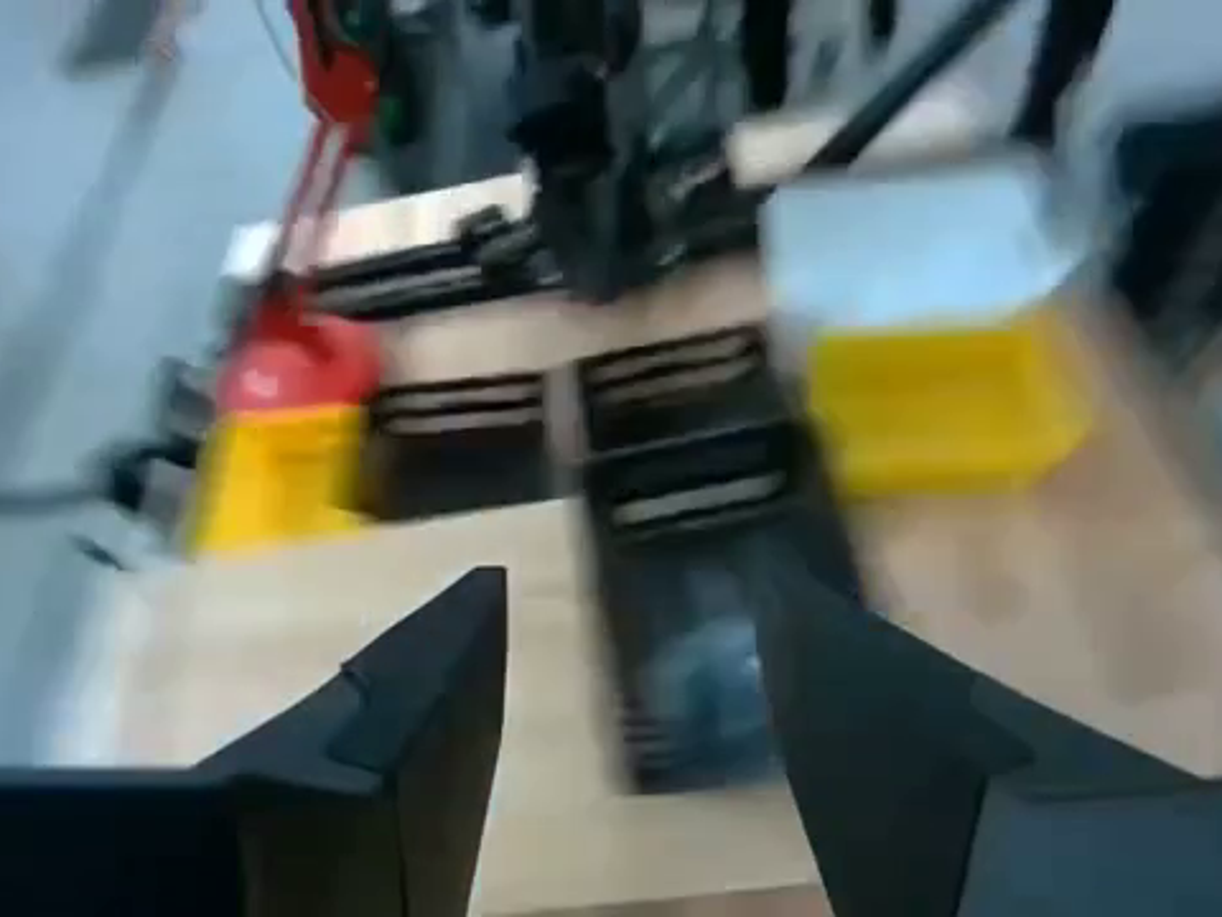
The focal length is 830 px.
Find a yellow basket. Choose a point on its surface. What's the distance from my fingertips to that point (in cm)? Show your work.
Where the fingertips would meet: at (644, 609), depth ≈ 11.0 cm
Yellow basket: at (950, 408), depth ≈ 58.2 cm
Forward = object depth - fingertip depth = 58.2 - 11.0 = 47.2 cm
Right of the fingertips ≈ 26.1 cm
Down from the fingertips ≈ -5.9 cm
Distance = √(forward² + right² + down²) = √(47.2² + 26.1² + (-5.9)²) = 54.3 cm
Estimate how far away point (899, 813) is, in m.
0.07
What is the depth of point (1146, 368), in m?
0.59
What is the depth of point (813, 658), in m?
0.08
